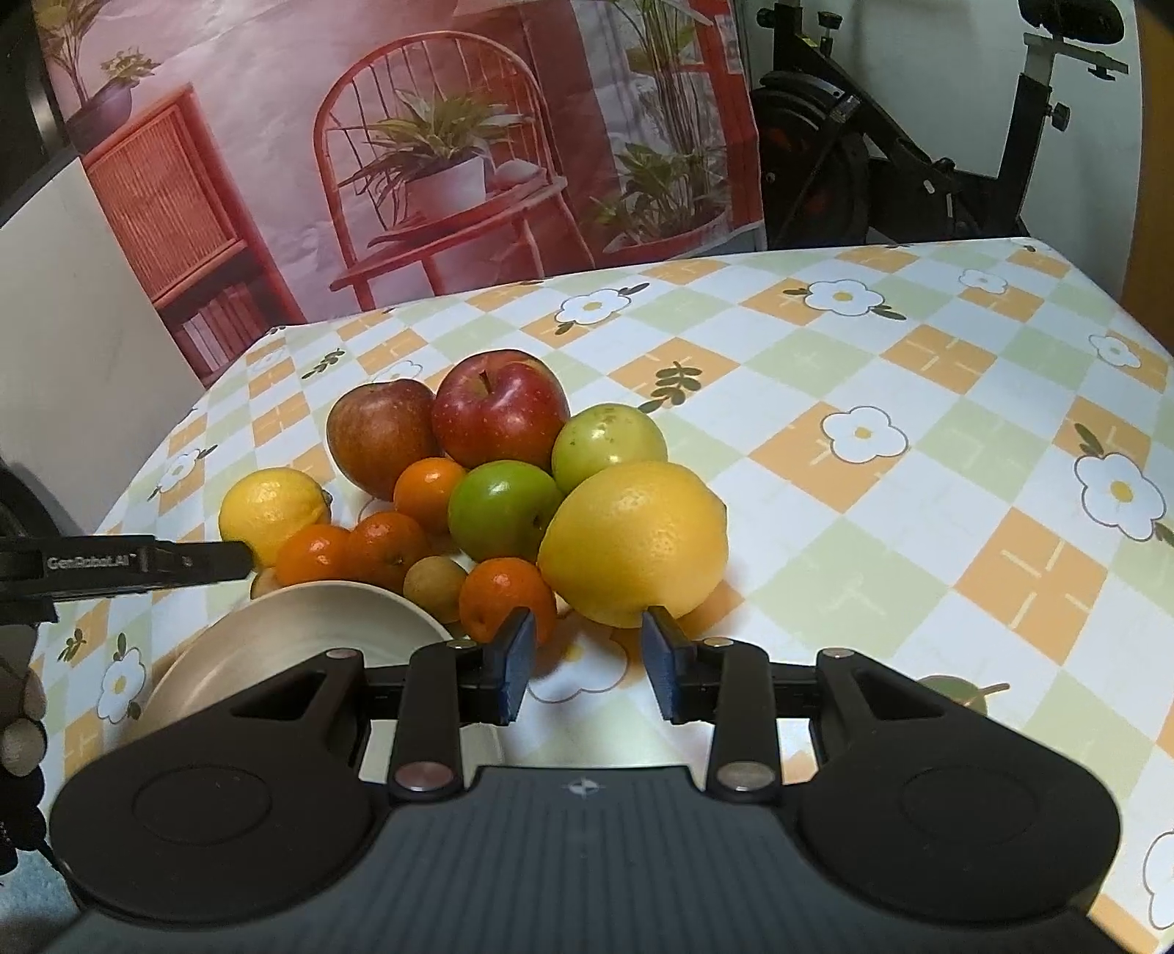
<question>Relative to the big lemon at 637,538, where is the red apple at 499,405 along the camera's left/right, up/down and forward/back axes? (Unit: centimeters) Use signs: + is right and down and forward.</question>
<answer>-5.3, -5.0, 7.0</answer>
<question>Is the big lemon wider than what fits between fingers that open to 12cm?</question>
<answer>no</answer>
